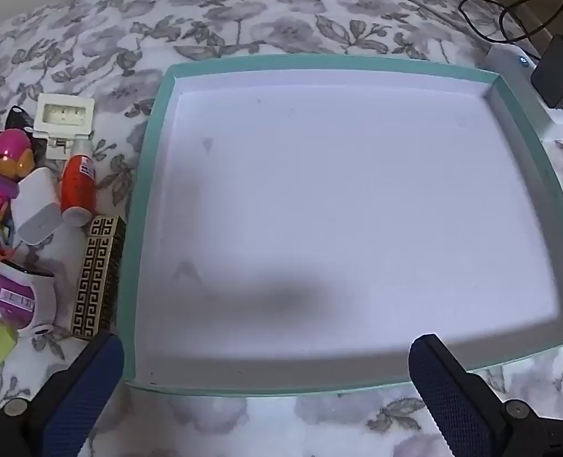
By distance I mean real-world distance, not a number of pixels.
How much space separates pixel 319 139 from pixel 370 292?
0.11m

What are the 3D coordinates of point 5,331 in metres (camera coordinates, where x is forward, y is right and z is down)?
(0.151, -0.166, 0.062)

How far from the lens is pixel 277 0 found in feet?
1.10

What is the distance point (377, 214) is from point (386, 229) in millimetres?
11

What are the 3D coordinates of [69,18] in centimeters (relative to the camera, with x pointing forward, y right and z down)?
(36.1, -30.4, -31.1)

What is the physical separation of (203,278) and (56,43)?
393 millimetres

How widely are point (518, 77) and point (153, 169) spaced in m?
0.34

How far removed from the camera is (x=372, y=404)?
163mm

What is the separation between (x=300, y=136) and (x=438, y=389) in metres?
0.19

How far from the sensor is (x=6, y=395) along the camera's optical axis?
15.5 cm

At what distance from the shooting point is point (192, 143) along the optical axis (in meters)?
0.24

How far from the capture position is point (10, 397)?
0.15 meters

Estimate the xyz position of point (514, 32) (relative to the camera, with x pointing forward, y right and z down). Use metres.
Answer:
(0.341, 0.332, -0.275)

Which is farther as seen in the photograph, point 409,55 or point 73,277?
point 409,55

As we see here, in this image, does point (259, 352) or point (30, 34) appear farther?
point (30, 34)

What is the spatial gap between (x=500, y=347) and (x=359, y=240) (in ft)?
0.38

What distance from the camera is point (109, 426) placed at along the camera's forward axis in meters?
0.15

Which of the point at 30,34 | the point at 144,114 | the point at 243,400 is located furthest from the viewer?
the point at 30,34

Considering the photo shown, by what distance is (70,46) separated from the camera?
31.8 cm

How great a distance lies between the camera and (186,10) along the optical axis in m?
0.33

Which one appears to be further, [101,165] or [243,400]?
[101,165]

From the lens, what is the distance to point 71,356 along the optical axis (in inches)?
6.78

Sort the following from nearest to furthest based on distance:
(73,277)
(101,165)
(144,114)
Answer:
(73,277)
(101,165)
(144,114)
